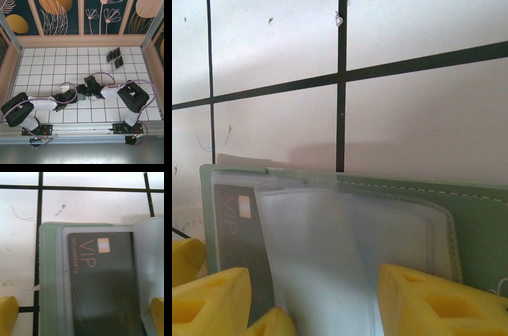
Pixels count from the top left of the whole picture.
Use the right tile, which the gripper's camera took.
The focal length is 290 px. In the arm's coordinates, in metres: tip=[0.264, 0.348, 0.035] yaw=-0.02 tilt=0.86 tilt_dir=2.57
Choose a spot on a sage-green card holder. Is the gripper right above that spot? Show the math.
Sage-green card holder: at (480, 209)
Going straight down, the gripper lands at: (338, 270)
Offset right in the image: about 0.043 m
Offset up in the image: about 0.025 m
Image right, in the arm's axes = (cos(yaw), sin(yaw)) = (cos(-0.02), sin(-0.02)) = (1.000, -0.020)
Image up, in the arm's axes = (-sin(yaw), cos(yaw)) = (0.020, 1.000)
Move = offset right * image right + offset up * image up = 0.043 * (1.000, -0.020) + 0.025 * (0.020, 1.000) = (0.043, 0.024) m
Goal = tip + move = (0.264, 0.348) + (0.043, 0.024) = (0.307, 0.372) m
Distance to move = sqrt(0.043^2 + 0.024^2) = 0.049 m
Lined up (within 0.02 m)? 0.049 >= 0.02, so no
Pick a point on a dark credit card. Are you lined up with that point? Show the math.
Dark credit card: at (232, 231)
Going straight down, the gripper lands at: (338, 270)
Offset right in the image: about -0.069 m
Offset up in the image: about 0.004 m
Image right, in the arm's axes = (cos(yaw), sin(yaw)) = (cos(-0.02), sin(-0.02)) = (1.000, -0.020)
Image up, in the arm's axes = (-sin(yaw), cos(yaw)) = (0.020, 1.000)
Move = offset right * image right + offset up * image up = -0.069 * (1.000, -0.020) + 0.004 * (0.020, 1.000) = (-0.069, 0.005) m
Goal = tip + move = (0.264, 0.348) + (-0.069, 0.005) = (0.195, 0.353) m
Distance to move = sqrt((-0.069)^2 + 0.005^2) = 0.069 m
Lined up (within 0.02 m)? 0.069 >= 0.02, so no
